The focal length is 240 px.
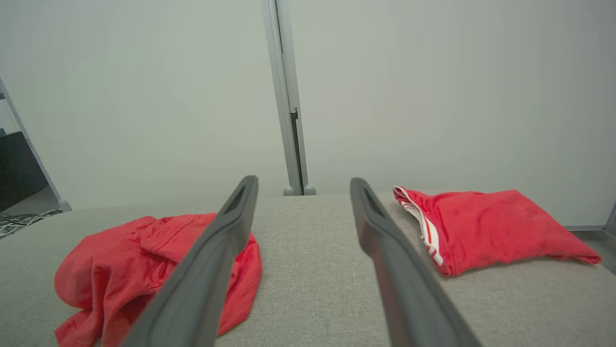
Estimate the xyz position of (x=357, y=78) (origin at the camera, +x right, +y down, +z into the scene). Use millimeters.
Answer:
(135, -247, 631)

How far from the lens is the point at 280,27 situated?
0.61m

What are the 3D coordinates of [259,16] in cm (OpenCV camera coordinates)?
(-12.2, -39.5, 60.0)

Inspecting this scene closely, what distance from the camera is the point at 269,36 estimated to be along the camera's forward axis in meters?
0.61

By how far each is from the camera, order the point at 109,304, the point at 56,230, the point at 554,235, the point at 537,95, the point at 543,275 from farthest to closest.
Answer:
the point at 537,95 > the point at 56,230 > the point at 554,235 > the point at 543,275 > the point at 109,304

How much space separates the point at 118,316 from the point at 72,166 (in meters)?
0.97

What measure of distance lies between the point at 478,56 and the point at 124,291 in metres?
0.81

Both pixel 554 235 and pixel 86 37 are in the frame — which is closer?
pixel 554 235

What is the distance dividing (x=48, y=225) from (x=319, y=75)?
726 millimetres

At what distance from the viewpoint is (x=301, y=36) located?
608 mm

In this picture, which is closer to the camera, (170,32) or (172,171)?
(170,32)

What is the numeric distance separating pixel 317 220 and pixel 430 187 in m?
0.50

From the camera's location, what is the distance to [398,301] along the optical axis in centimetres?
6.1

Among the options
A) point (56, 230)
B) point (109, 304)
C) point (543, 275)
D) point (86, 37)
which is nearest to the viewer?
point (109, 304)

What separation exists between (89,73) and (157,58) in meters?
0.25

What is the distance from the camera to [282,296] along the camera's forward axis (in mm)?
258

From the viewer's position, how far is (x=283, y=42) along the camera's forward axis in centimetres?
62.1

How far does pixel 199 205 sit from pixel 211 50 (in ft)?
1.42

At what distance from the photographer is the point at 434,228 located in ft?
0.98

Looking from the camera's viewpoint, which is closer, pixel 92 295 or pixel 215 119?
pixel 92 295

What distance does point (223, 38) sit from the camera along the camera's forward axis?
24.76 inches

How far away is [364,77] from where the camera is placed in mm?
628

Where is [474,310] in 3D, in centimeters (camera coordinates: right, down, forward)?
(16.5, 13.9, 22.4)
